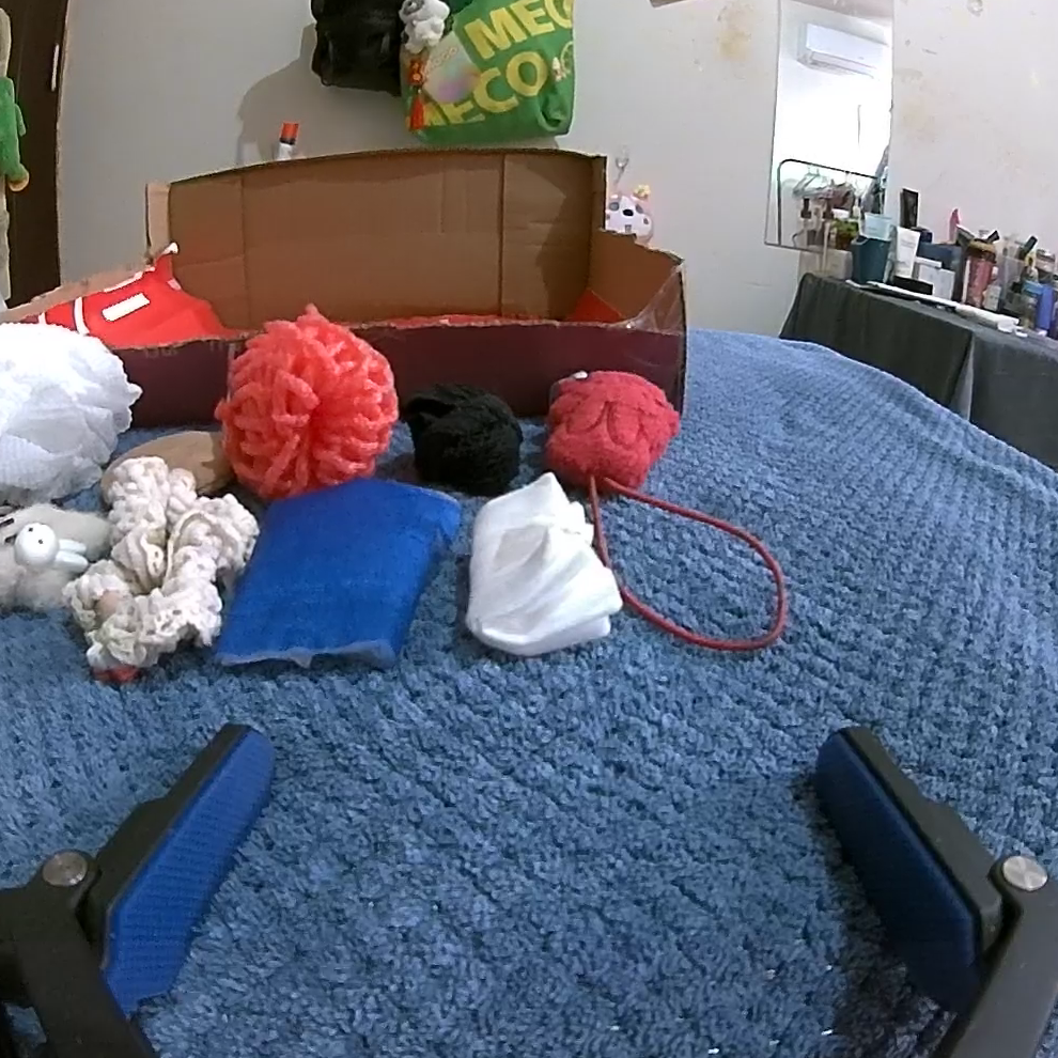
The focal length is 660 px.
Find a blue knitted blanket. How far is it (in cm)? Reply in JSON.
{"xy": [916, 554], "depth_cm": 17.6}
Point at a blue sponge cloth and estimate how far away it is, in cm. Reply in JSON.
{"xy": [338, 570], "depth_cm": 14.5}
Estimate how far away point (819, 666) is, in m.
0.134
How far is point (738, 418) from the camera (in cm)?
29.6
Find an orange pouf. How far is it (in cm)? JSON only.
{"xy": [306, 409], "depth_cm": 17.4}
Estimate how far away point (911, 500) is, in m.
0.213
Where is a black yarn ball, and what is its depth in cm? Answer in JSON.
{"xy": [462, 434], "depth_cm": 20.2}
